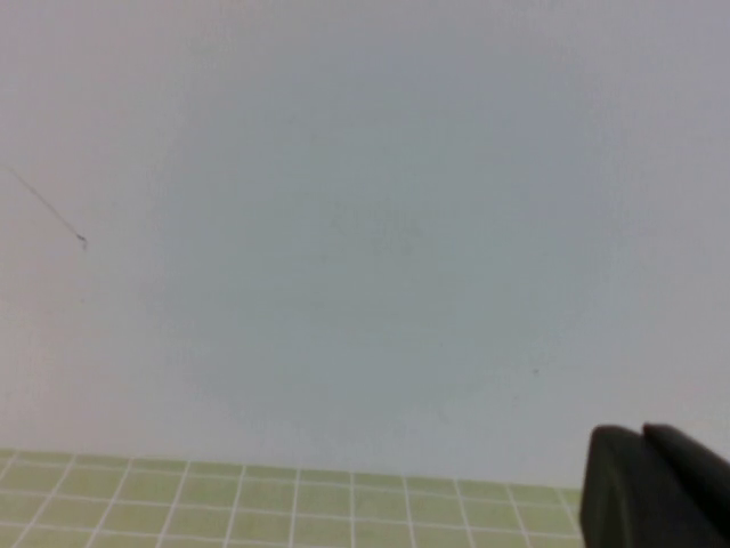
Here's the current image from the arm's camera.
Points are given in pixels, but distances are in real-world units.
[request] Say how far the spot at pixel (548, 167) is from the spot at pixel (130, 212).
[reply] The distance is about 32.4 centimeters.
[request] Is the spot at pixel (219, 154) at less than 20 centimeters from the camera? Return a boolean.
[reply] False
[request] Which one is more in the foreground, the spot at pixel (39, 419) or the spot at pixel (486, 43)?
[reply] That would be the spot at pixel (486, 43).
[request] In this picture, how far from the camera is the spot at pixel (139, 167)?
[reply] 52.2 centimeters or so.
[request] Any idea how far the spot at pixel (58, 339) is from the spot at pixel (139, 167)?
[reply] Best guess: 16.2 centimeters.
